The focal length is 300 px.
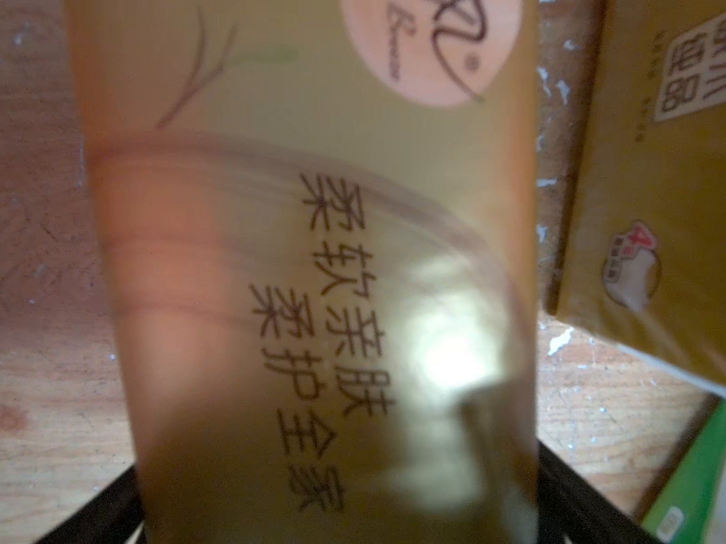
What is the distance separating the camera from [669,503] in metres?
0.150

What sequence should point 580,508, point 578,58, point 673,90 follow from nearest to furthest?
point 580,508 → point 673,90 → point 578,58

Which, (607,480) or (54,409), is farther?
(607,480)

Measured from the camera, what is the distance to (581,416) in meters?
0.151

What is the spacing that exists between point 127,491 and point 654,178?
0.171 meters

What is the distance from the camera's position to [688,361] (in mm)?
91

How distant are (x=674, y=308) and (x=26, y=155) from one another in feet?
0.739

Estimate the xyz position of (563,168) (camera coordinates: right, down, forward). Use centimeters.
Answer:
(8.6, -4.2, 13.6)

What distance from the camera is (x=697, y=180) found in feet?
0.307

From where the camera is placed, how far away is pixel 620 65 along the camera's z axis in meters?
0.119

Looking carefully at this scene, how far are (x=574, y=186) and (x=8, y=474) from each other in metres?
0.267

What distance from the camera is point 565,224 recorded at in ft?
0.456

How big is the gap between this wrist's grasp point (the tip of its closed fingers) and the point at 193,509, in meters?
0.046

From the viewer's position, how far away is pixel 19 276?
112 mm

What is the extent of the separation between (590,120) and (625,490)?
0.166 m

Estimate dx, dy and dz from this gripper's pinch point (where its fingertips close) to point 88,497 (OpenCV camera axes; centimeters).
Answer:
(-11.3, 4.3, 3.0)

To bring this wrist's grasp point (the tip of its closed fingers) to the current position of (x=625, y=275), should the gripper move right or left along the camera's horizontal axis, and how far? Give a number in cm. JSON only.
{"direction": "right", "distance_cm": 9.7}

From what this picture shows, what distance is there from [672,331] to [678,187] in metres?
0.041

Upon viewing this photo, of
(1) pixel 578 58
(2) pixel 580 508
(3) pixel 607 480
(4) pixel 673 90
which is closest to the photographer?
(2) pixel 580 508

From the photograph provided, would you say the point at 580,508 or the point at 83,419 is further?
the point at 83,419

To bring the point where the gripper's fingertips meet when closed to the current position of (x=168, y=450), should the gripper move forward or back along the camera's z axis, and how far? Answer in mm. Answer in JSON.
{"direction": "back", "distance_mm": 38}

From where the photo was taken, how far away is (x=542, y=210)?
0.137m

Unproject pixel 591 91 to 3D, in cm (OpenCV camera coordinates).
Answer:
(9.6, -7.2, 13.3)

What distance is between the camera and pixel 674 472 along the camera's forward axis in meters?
0.162

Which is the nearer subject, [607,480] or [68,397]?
[68,397]

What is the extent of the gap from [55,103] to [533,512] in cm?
19.2

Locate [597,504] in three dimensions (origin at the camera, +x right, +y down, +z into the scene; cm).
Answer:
(4.8, 4.5, 6.7)
